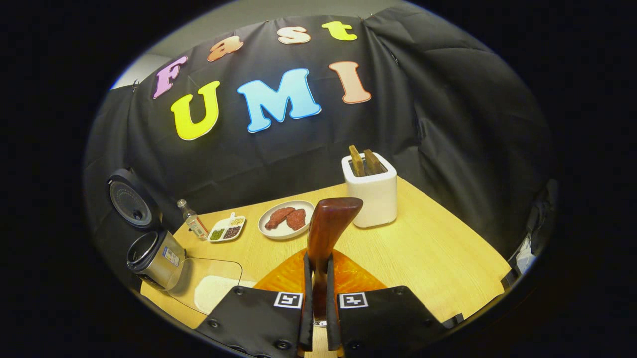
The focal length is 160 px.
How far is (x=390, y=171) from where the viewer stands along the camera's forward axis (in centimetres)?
34.3

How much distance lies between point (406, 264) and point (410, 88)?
3.040 feet

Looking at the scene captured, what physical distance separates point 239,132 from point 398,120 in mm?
840

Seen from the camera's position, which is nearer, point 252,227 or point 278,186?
point 252,227

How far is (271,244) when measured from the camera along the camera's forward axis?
16.58 inches

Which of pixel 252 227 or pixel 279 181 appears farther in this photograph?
pixel 279 181

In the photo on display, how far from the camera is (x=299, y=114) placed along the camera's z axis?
708mm

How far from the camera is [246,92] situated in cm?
62.1

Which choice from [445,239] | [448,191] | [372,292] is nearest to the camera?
[372,292]

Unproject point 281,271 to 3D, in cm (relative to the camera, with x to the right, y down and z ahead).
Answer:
(-2.6, 7.2, 9.4)

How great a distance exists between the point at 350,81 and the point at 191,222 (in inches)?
41.23

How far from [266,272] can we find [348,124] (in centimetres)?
78.5

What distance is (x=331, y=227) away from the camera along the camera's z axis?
0.095 m

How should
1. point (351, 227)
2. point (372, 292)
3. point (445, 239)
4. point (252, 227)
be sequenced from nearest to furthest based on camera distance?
point (372, 292) < point (445, 239) < point (351, 227) < point (252, 227)

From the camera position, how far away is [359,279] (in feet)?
0.277

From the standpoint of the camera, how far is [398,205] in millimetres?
451

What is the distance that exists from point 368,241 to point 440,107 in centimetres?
75.9

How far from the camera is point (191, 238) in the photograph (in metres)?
0.496

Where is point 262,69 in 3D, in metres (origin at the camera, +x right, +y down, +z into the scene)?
(-0.294, -0.658, 0.594)

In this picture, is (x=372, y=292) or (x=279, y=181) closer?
(x=372, y=292)

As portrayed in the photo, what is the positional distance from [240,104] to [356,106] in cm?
59.1

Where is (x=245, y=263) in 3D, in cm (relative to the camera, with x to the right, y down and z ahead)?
(-20.3, 25.7, 35.2)

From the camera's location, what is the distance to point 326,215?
0.091 metres
